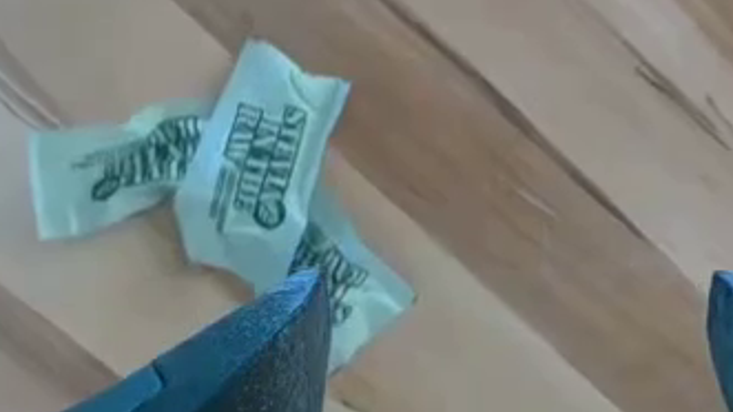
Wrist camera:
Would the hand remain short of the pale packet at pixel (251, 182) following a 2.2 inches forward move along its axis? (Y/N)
Y
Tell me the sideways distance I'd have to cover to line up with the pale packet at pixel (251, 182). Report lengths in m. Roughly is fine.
0.07 metres to the left
